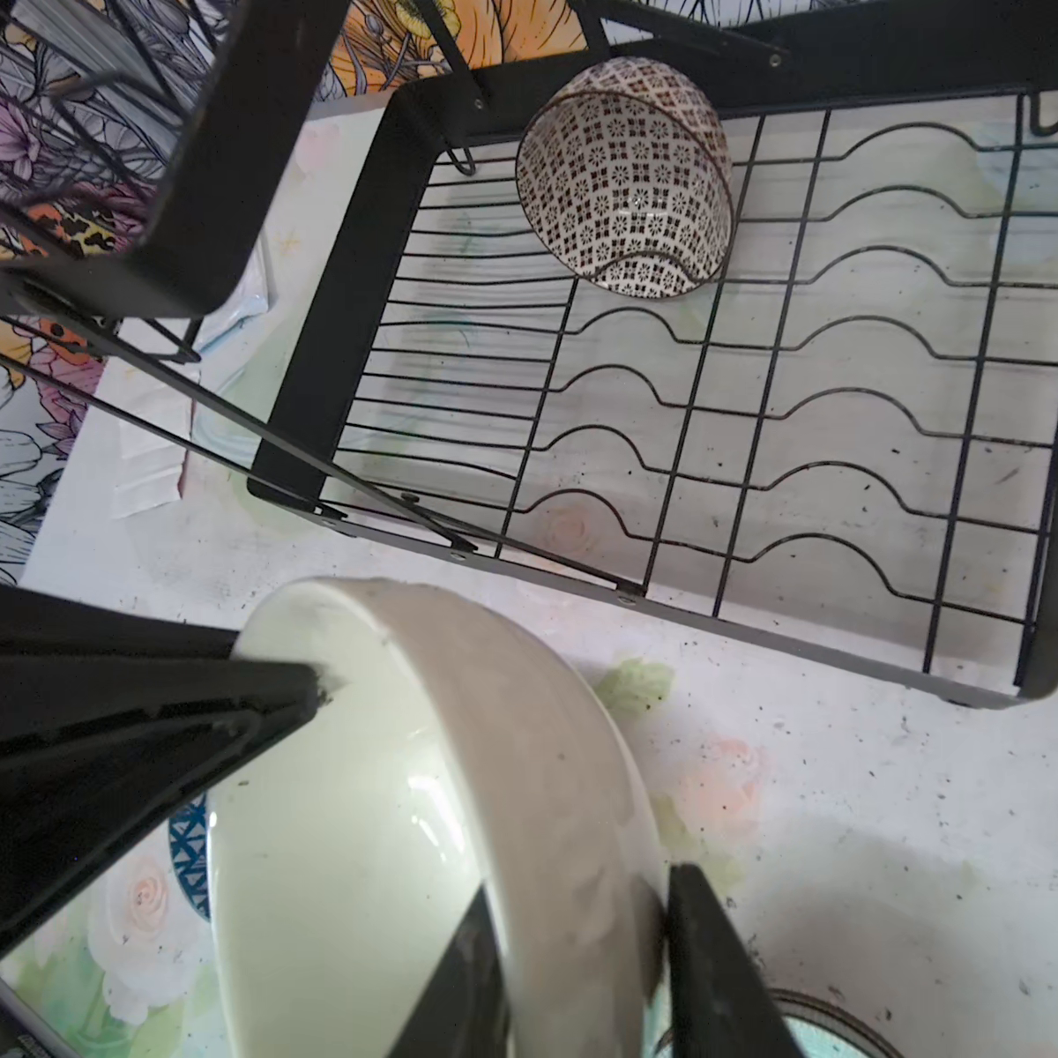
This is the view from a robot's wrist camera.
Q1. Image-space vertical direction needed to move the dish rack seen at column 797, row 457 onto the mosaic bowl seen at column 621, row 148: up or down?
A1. Up.

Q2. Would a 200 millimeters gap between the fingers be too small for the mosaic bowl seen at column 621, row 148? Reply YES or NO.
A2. NO.

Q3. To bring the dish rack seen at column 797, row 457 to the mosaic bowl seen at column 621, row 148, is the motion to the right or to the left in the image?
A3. Left.

